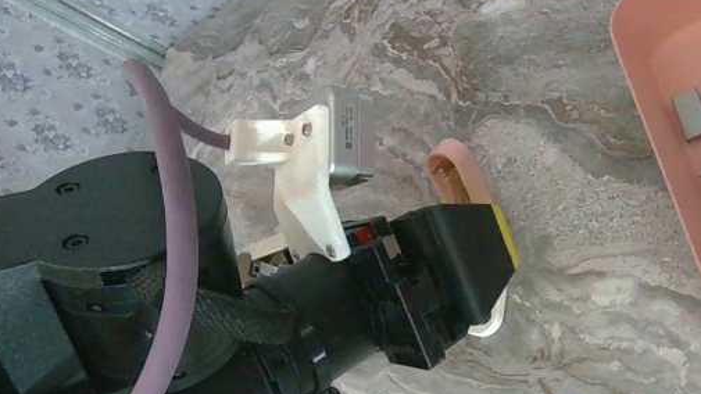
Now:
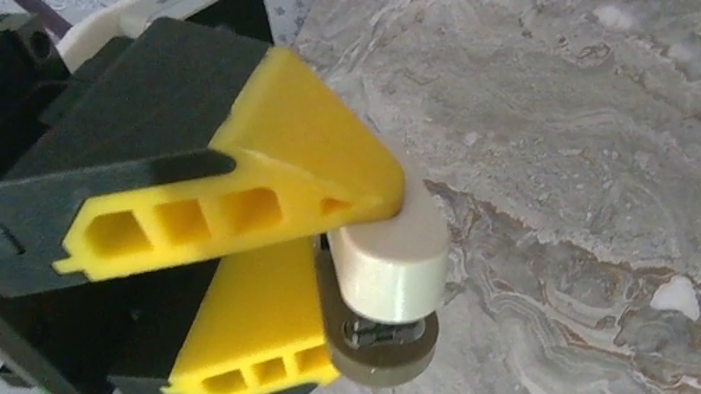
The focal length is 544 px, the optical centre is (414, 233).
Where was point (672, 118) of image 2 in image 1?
[392, 185]
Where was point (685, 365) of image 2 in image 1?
hidden
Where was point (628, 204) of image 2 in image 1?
hidden
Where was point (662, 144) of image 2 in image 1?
[390, 203]
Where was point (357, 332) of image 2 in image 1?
moved
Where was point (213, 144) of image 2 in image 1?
moved
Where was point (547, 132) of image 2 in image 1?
hidden
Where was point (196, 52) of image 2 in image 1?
moved
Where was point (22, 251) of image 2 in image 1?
moved
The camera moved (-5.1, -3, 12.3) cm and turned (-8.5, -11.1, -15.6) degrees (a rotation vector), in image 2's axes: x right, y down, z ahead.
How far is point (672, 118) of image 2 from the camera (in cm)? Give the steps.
In image 1: (392, 185)
Lens distortion: small
Corrected for the turn = (392, 185) rotated by (8.5, 11.1, 15.6) degrees = (523, 112)
Disparity in x = 523 - 672 = -149 px
Pixels from centre = 523 - 414 = 109 px
Depth = (focal length * move right - pixels from centre * move ahead) / disparity = (544 * (-5.1) - 109 * 12.3) / (-149) = (-2774.4 - 1340.7) / (-149) = -4115.1 / (-149) = 27.6 cm
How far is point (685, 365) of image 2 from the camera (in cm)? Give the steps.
In image 1: hidden, so can't triangulate
Depth by eye ~ 22.6 cm
